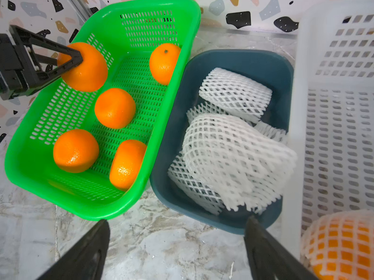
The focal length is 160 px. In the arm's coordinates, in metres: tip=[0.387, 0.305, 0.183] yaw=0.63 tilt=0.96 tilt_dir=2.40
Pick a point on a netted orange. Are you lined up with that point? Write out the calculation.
Netted orange: pixel (353, 244)
Going straight down, the gripper lands at: (207, 225)
Error right in the picture ≈ 0.133 m
Error up in the picture ≈ -0.011 m
Picture right, in the arm's axes = (cos(yaw), sin(yaw)) = (cos(0.63), sin(0.63)) = (0.808, 0.589)
Picture up, in the arm's axes = (-sin(yaw), cos(yaw)) = (-0.589, 0.808)
Move = error right × picture right + error up × picture up = 0.133 × (0.808, 0.589) + (-0.011) × (-0.589, 0.808) = (0.114, 0.069) m
New position = tip + move = (0.387, 0.305) + (0.114, 0.069) = (0.501, 0.374) m
Length of the move = √(0.114² + 0.069²) = 0.133 m
Lined up (within 0.02 m)? 0.133 ≥ 0.02, so no
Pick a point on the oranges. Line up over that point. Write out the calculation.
Oranges: pixel (74, 149)
Going straight down, the gripper lands at: (207, 225)
Error right in the picture ≈ -0.212 m
Error up in the picture ≈ 0.106 m
Picture right, in the arm's axes = (cos(yaw), sin(yaw)) = (cos(0.63), sin(0.63)) = (0.808, 0.589)
Picture up, in the arm's axes = (-sin(yaw), cos(yaw)) = (-0.589, 0.808)
Move = error right × picture right + error up × picture up = -0.212 × (0.808, 0.589) + 0.106 × (-0.589, 0.808) = (-0.234, -0.039) m
New position = tip + move = (0.387, 0.305) + (-0.234, -0.039) = (0.153, 0.266) m
Length of the move = √((-0.234)² + (-0.039)²) = 0.237 m
Lined up already (within 0.02 m)? 0.237 ≥ 0.02, so no
